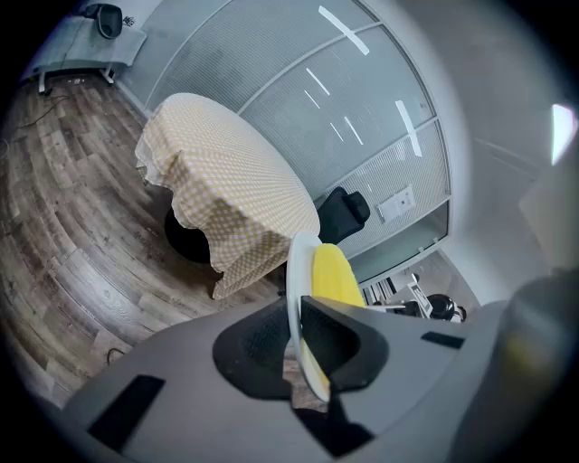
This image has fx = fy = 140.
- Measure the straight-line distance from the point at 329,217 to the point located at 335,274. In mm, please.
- Around 1236mm.
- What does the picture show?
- A fisheye view of a gripper holding a white plate and something yellow in an office-like room with a cloth-covered table, a black chair and glass partitions.
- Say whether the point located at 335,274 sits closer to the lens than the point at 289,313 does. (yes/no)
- No
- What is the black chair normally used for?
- Sitting on.
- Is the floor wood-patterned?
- Yes, it is.
